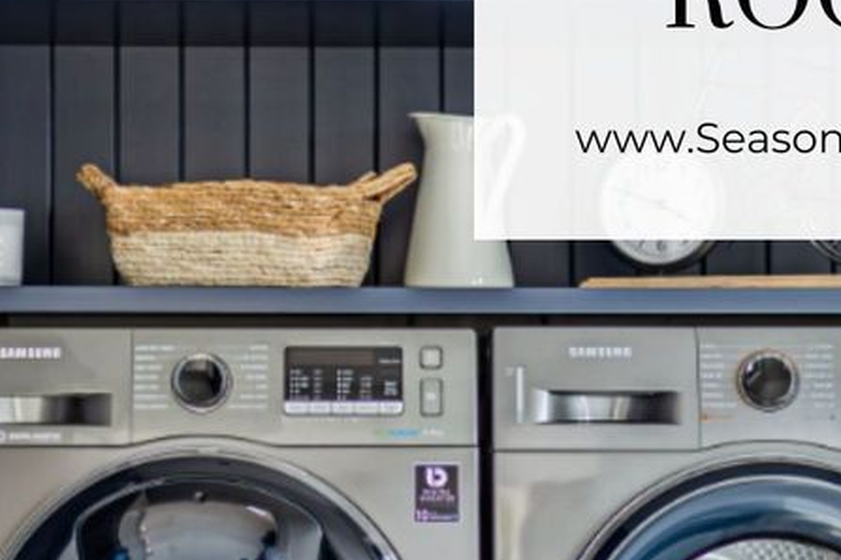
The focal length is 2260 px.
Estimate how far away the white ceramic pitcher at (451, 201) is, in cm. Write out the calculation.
Opposite edges: (459, 115), (459, 289)
Physical size ≈ 22.3 cm
Apparent size = 289 - 115 = 174 px
Distance from the camera = focal length · physical size / apparent size = 2260 · 22.3 / 174 = 289.6 cm
